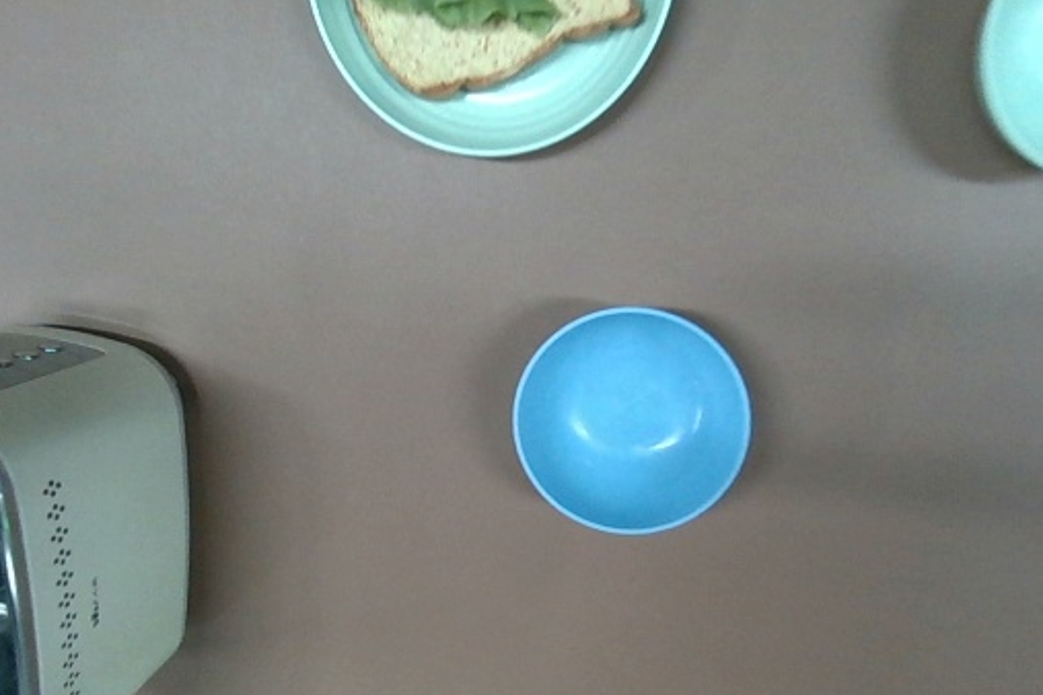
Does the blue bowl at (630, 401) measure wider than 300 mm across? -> no
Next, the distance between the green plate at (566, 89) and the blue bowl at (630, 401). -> 184 mm
